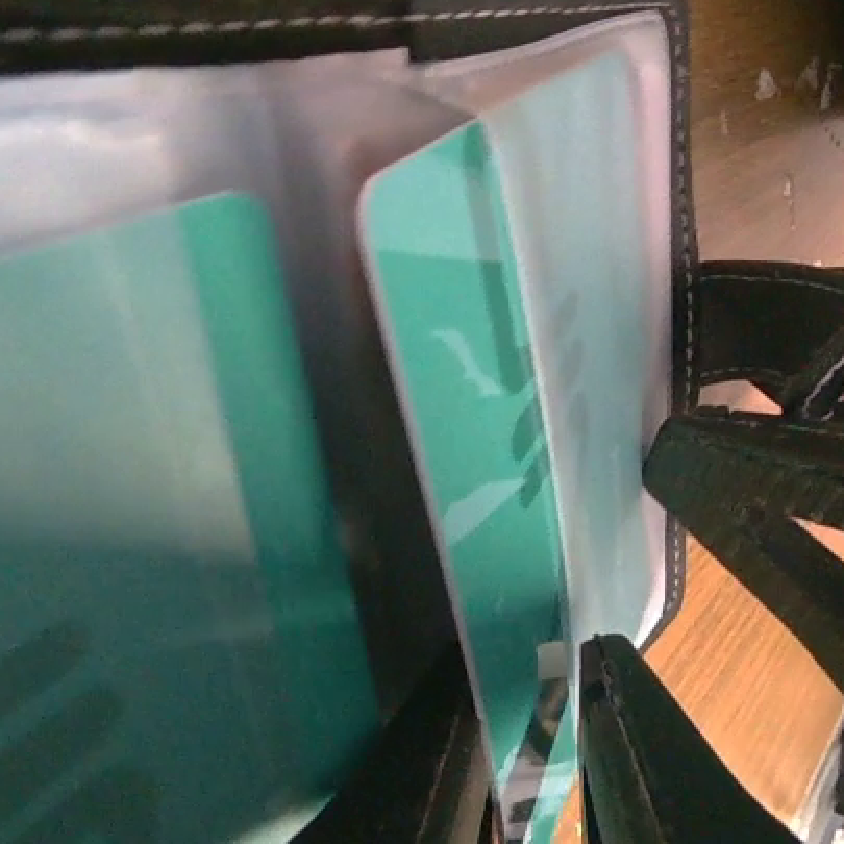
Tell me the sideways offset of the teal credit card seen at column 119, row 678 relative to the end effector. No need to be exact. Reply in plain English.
The off-center distance of the teal credit card seen at column 119, row 678 from the gripper centerline is 1in left.
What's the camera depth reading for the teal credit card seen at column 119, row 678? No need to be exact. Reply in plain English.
The teal credit card seen at column 119, row 678 has a depth from the camera of 2in.
